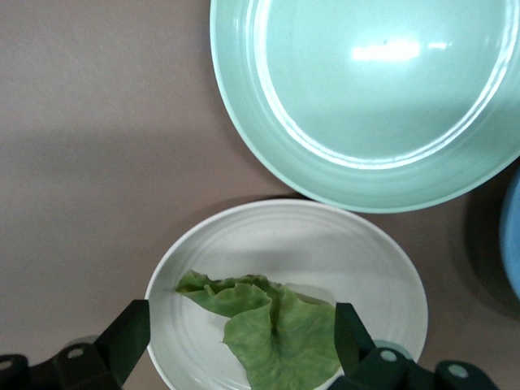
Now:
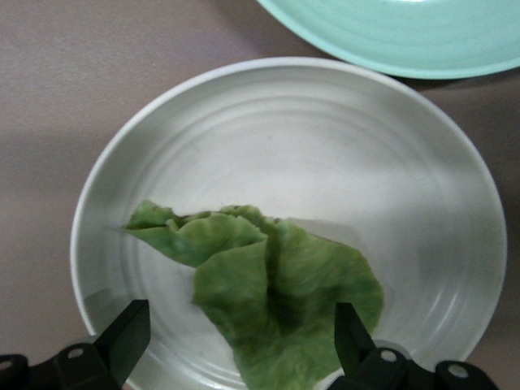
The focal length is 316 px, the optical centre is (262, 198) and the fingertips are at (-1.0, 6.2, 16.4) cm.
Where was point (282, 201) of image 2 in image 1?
[282, 272]
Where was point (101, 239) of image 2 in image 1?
[159, 296]
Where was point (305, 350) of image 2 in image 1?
[296, 372]
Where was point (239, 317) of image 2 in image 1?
[252, 351]
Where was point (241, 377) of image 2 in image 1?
out of view
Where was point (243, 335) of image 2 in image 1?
[254, 364]
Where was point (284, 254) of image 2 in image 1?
[283, 310]
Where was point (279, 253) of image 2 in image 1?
[279, 308]
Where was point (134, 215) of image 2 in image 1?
[182, 279]
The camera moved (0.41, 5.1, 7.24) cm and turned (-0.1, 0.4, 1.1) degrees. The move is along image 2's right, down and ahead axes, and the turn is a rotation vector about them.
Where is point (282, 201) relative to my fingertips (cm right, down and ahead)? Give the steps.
In image 1: (282, 272)
Lens distortion: small
Without the rotation = (282, 272) rotated by (0.1, -0.4, -1.1) degrees = (281, 271)
Disparity in y = 271 - 201 = 70 px
Pixels from centre = 271 - 198 = 73 px
Depth = (focal length * move down - pixels from centre * move ahead) / disparity = (316 * 5.1 - 73 * 7.24) / 70 = (1611.6 - 528.52) / 70 = 1083.08 / 70 = 15.5 cm
Right of the camera = (x - centre x) * depth / focal length = (282 - 262) * 15.5 / 316 = 1.0 cm
Down from the camera = (y - centre y) * depth / focal length = (201 - 198) * 15.5 / 316 = 0.1 cm
Offset = (right, down, depth) - fingertips = (1.0, 0.1, 15.5) - (-1.0, 6.2, 16.4) = (2.0, -6.1, -0.9) cm
Between the fingers? no
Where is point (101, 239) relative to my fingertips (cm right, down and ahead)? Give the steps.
In image 1: (159, 296)
Lens distortion: small
Without the rotation = (159, 296) rotated by (0.1, -0.4, -1.1) degrees = (159, 298)
Disparity in y = 298 - 239 = 59 px
Pixels from centre = 298 - 198 = 100 px
Depth = (focal length * move down - pixels from centre * move ahead) / disparity = (316 * 5.1 - 100 * 7.24) / 59 = (1611.6 - 724) / 59 = 887.6 / 59 = 15.0 cm
Right of the camera = (x - centre x) * depth / focal length = (101 - 262) * 15.0 / 316 = -7.6 cm
Down from the camera = (y - centre y) * depth / focal length = (239 - 198) * 15.0 / 316 = 1.9 cm
Offset = (right, down, depth) - fingertips = (-7.6, 1.9, 15.0) - (-1.0, 6.2, 16.4) = (-6.6, -4.3, -1.4) cm
Between the fingers? no
